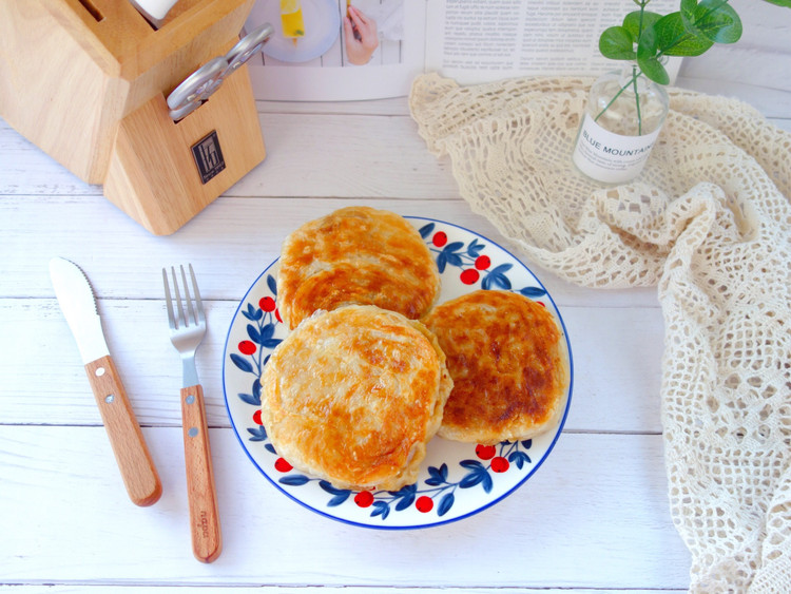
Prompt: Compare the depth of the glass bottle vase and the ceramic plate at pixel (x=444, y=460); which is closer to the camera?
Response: the ceramic plate

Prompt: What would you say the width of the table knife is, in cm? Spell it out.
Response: two centimetres

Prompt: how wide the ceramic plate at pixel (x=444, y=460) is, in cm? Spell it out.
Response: twenty centimetres

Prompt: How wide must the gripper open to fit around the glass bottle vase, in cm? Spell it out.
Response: five centimetres

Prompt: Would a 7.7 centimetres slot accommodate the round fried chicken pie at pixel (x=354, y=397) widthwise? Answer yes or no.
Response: no

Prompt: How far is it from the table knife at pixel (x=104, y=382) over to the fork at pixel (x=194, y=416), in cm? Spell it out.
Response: seven centimetres

